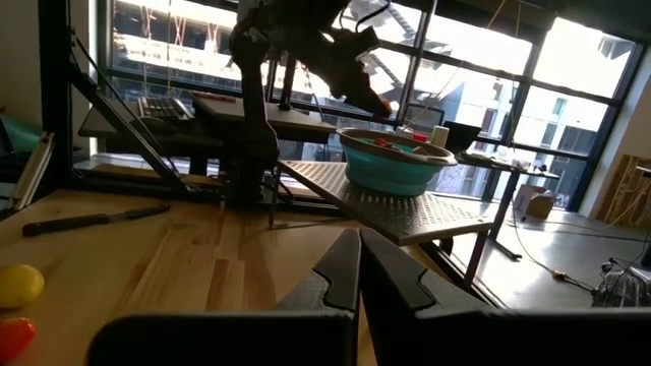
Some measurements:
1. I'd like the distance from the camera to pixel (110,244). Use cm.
49 centimetres.
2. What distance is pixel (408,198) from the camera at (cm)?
54 centimetres.
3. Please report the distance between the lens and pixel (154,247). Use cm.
50 centimetres.
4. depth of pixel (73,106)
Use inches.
26 inches.
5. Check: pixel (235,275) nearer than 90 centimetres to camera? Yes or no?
Yes.
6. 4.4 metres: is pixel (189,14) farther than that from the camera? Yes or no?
No.
